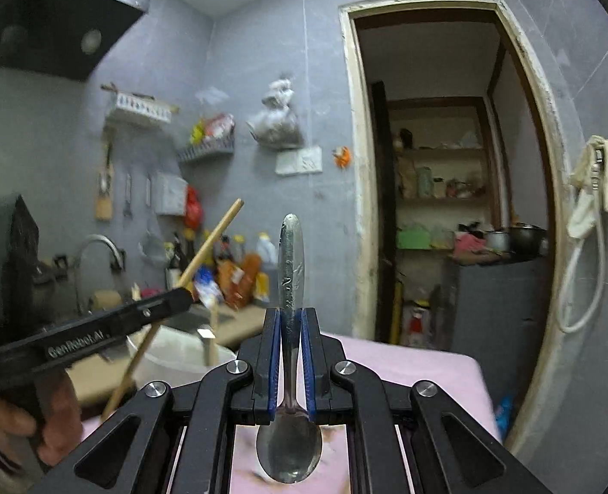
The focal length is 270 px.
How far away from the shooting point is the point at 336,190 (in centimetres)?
85.7

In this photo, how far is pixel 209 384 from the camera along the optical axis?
0.222 feet

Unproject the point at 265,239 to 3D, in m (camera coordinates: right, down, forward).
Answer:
(-0.131, -0.025, 0.904)

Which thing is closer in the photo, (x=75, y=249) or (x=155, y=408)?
(x=155, y=408)

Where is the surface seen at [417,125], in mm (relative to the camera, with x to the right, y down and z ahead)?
(960, -1001, 1902)

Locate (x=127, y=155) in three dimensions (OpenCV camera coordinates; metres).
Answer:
(-0.671, -0.356, 0.808)

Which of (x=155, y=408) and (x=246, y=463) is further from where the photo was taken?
(x=246, y=463)

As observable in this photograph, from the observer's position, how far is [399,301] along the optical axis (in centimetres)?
178.1

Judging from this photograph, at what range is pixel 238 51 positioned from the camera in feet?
3.323

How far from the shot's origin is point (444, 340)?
3.876 ft

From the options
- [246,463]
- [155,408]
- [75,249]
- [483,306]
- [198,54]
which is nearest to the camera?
[155,408]

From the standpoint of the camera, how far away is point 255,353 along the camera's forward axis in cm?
8.8

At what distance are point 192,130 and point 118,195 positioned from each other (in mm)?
502

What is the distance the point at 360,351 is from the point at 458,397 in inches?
9.46

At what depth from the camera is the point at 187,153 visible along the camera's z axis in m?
1.007

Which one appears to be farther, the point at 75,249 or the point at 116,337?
the point at 75,249

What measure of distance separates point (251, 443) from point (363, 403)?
286mm

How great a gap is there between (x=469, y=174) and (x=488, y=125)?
440 mm

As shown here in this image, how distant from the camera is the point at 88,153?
0.656 m

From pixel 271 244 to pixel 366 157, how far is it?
0.435 m

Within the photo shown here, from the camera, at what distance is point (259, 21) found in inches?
37.59

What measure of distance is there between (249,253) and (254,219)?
0.479 ft

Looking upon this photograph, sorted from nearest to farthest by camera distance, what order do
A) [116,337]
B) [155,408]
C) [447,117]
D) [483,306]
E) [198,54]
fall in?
[155,408]
[116,337]
[483,306]
[198,54]
[447,117]
